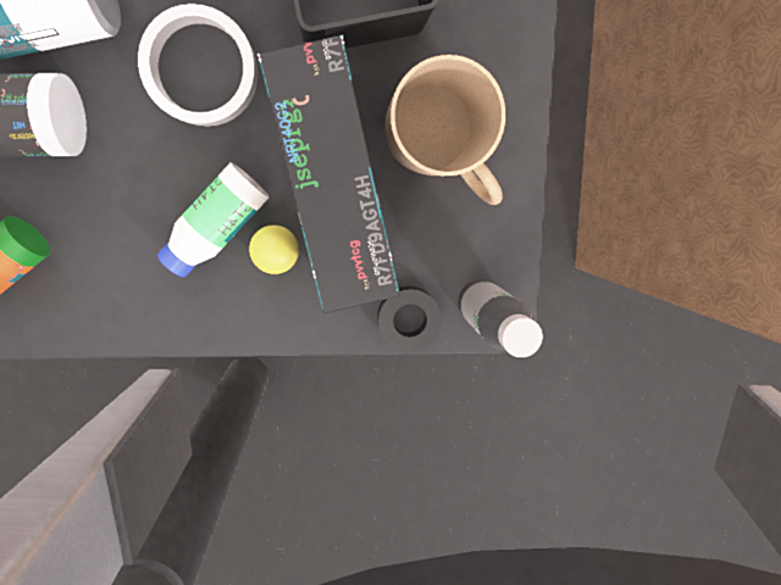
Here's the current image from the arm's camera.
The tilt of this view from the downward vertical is 12°.
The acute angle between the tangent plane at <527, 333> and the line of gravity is 90°.
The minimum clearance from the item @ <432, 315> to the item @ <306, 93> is 2.2 centimetres.
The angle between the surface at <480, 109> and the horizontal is 88°.
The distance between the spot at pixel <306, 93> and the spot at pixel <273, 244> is 14.9 centimetres.
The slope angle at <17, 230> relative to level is 90°.
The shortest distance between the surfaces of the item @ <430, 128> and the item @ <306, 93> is 2.3 centimetres.
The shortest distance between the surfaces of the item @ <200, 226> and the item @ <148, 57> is 3.6 centimetres.
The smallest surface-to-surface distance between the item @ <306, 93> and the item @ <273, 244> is 1.6 centimetres.
